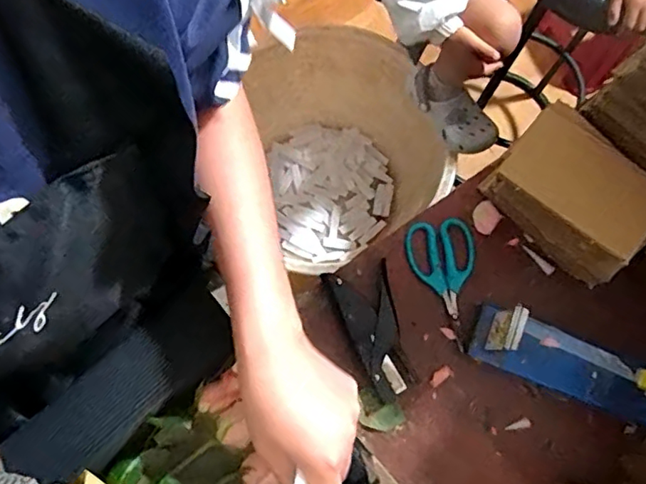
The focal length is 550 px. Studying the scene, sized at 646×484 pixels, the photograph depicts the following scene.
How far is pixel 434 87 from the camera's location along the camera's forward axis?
3.622 ft

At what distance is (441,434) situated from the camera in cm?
59.8

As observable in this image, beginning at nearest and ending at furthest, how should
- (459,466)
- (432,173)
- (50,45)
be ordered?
1. (50,45)
2. (459,466)
3. (432,173)

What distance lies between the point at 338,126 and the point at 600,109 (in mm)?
1055

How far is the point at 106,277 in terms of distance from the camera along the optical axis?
33.2cm

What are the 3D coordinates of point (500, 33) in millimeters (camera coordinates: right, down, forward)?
(264, -310, 823)

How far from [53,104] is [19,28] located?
0.111 ft

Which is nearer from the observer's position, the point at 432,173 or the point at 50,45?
the point at 50,45

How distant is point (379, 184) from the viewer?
1515 mm

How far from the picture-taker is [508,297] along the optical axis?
2.090ft

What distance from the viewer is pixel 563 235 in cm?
53.9

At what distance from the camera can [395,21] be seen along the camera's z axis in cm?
89.0

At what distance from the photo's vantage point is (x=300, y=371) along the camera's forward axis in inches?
15.62

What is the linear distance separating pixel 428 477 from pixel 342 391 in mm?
246

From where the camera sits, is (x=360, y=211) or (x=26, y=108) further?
(x=360, y=211)

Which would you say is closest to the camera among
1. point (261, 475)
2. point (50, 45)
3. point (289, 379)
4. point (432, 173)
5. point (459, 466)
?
point (50, 45)

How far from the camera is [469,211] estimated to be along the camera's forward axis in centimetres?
64.4

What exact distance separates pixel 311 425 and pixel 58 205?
0.222 meters

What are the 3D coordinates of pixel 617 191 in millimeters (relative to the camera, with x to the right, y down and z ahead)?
(265, -46, 496)

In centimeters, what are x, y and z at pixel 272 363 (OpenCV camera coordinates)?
(-3.6, 8.5, 38.9)

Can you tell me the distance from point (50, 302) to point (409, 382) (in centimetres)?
39.9

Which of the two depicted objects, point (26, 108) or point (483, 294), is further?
point (483, 294)

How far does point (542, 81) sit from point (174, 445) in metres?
1.377
